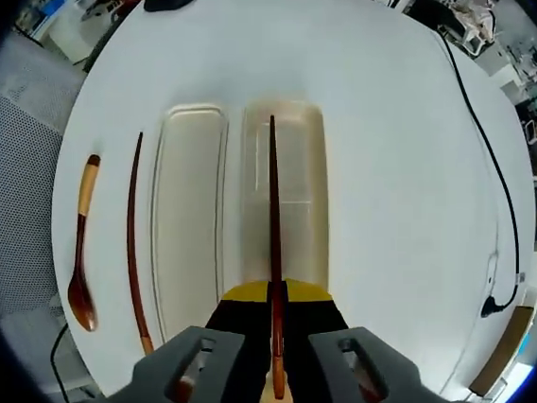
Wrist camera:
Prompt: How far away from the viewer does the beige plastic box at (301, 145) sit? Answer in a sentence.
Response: It's roughly 5.5 in from the lens.

